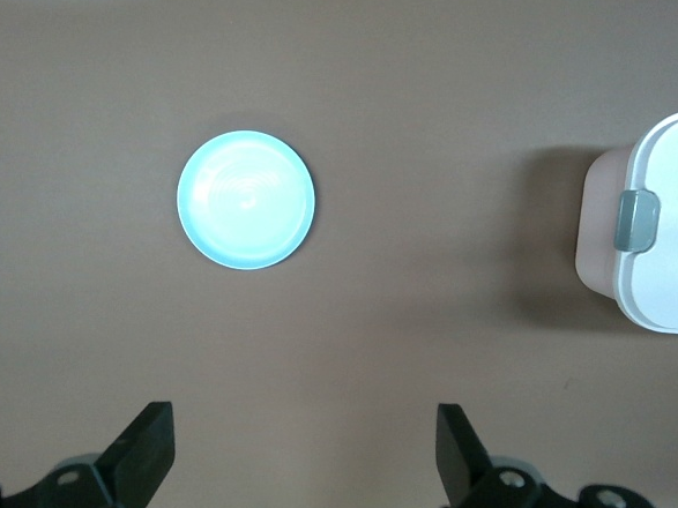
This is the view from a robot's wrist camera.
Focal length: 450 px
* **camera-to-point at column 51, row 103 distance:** 59.7cm
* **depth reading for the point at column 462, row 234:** 62.7cm
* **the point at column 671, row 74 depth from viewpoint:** 61.0cm
